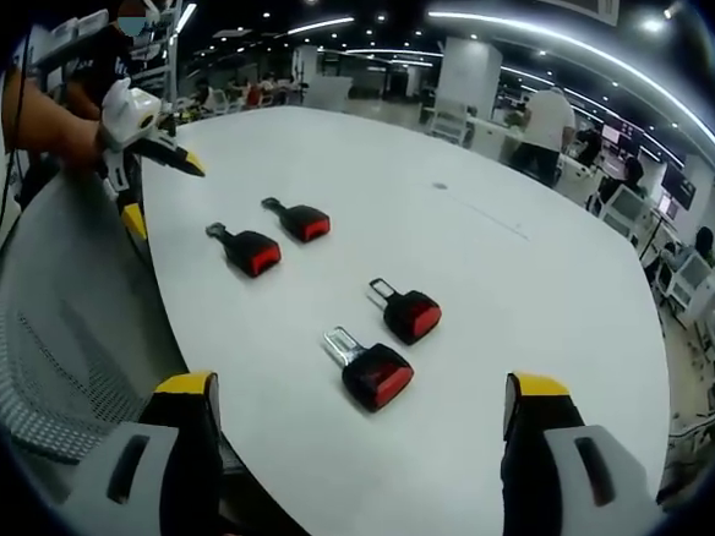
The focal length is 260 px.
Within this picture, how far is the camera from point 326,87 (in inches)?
60.04

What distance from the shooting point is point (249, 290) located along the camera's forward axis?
0.960ft

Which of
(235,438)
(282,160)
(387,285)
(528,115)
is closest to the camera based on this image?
(235,438)

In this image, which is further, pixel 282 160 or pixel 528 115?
pixel 528 115

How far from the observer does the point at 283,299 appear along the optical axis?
0.29 m

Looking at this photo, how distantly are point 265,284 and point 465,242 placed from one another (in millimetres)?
340

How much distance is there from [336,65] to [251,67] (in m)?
2.08

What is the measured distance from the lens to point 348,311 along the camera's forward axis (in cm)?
28.8

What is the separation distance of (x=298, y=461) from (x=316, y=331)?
0.14m

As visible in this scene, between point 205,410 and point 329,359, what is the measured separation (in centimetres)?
17.5

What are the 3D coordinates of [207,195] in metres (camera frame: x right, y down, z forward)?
(-0.317, -0.155, 0.470)

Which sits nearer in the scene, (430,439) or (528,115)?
(430,439)

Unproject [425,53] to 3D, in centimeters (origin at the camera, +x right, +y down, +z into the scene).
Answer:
(158.4, -491.0, 427.6)

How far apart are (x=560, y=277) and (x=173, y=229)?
0.73 meters

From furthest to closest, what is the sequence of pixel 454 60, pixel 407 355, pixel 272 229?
1. pixel 454 60
2. pixel 272 229
3. pixel 407 355

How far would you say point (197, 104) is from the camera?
11.666ft

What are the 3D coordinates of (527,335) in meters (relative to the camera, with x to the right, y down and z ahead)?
(0.223, 0.089, 0.281)

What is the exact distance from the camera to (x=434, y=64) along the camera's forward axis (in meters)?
4.29

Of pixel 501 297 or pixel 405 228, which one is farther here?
pixel 405 228

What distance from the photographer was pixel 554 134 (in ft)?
5.48

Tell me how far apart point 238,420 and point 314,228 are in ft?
0.90

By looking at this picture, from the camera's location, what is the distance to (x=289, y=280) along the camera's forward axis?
1.031ft

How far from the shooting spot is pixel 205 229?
379mm
